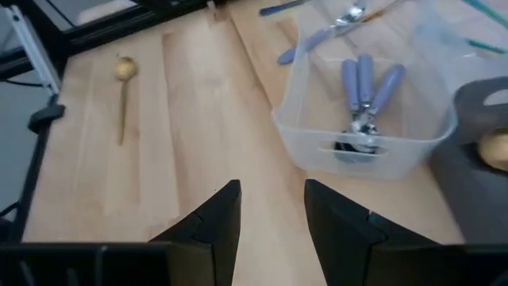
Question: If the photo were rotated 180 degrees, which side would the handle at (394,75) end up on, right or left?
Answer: left

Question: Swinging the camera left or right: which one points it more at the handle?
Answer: right

